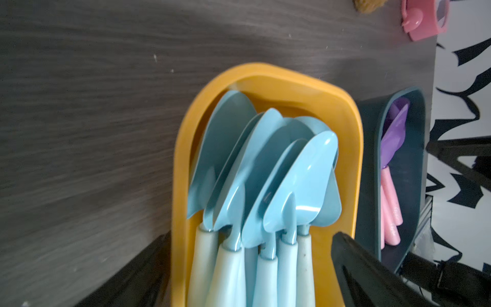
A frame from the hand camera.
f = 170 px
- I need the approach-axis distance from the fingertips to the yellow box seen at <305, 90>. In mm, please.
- 58 millimeters
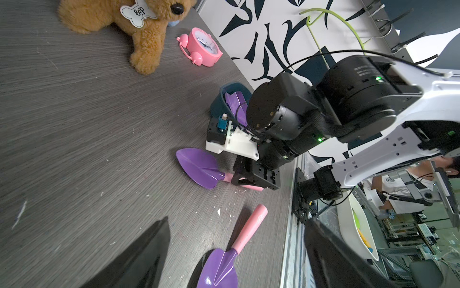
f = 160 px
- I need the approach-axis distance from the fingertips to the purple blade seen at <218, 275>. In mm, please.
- 70 millimeters
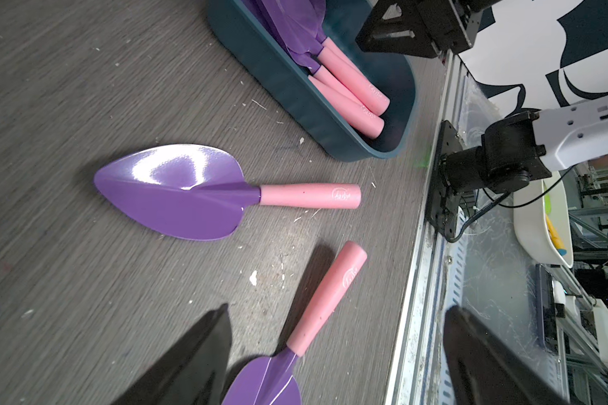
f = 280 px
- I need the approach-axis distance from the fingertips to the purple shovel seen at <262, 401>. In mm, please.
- 53 millimeters
